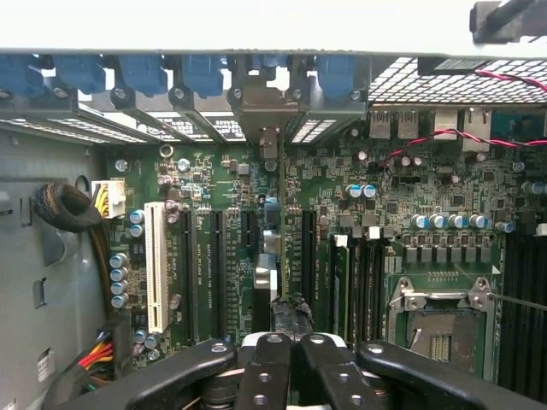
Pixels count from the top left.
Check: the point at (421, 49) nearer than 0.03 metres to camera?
no
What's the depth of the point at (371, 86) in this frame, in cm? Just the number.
16.0
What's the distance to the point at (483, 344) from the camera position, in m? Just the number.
0.239
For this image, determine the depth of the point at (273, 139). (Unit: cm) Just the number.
16.1
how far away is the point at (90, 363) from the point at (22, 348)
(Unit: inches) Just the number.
1.7
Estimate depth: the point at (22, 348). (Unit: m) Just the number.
0.159
